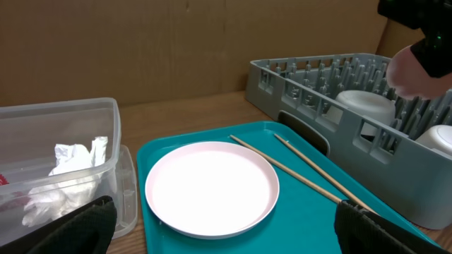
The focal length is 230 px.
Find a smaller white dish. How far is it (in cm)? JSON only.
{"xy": [368, 103], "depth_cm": 41.1}
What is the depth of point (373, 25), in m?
0.819
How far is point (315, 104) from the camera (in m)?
0.445
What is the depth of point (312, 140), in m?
0.445
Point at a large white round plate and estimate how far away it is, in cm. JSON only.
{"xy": [212, 187], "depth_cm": 33.6}
